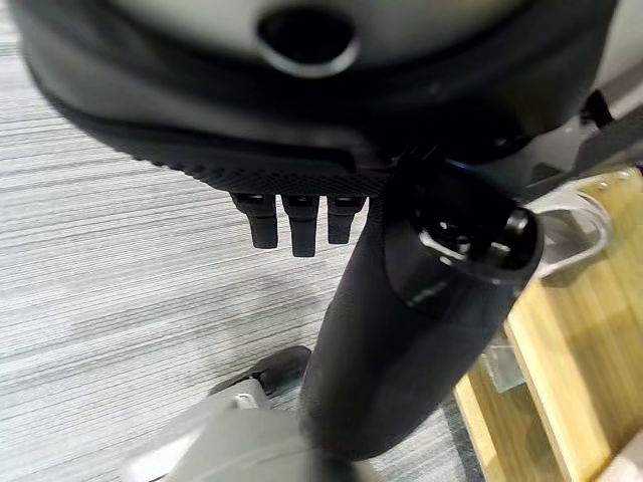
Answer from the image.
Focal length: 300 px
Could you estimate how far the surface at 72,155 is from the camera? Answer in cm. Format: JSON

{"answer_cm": 51.7}

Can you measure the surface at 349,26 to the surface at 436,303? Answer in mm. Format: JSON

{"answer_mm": 51}

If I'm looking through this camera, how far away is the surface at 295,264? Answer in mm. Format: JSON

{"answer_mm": 570}

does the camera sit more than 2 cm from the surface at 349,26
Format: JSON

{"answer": true}

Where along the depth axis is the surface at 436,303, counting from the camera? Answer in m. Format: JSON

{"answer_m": 0.064}

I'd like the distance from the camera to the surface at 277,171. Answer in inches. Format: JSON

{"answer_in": 2.9}

